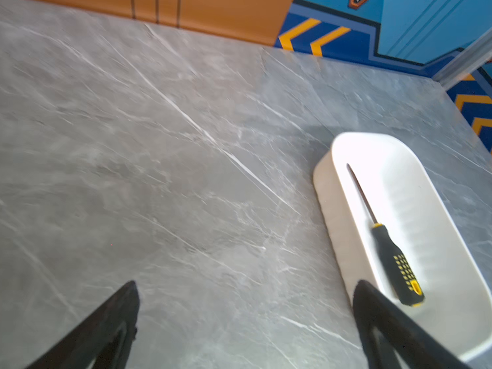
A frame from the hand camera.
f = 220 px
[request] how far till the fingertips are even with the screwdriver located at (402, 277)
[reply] 12.6 centimetres
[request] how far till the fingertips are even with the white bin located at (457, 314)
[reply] 10.7 centimetres
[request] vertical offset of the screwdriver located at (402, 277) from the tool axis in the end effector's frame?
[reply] 15.0 centimetres down
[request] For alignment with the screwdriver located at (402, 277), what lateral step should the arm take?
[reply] 18.7 centimetres to the right
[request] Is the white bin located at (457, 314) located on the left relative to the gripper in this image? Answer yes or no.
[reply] no
